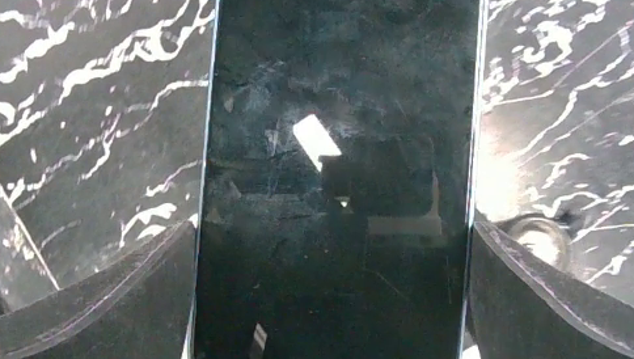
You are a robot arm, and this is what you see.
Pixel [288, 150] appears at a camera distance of 142 mm.
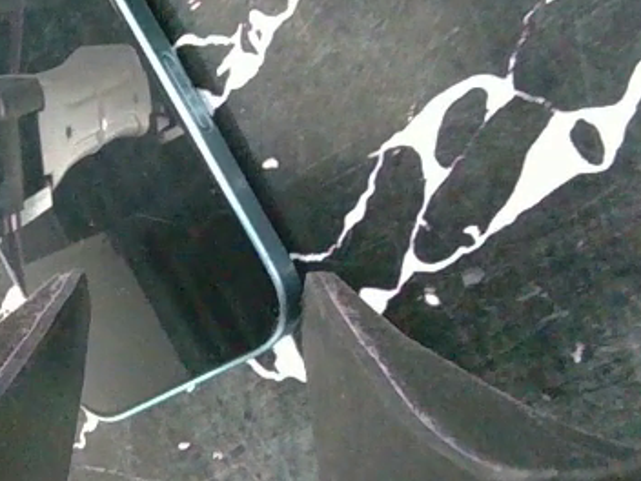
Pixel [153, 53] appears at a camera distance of 154 mm.
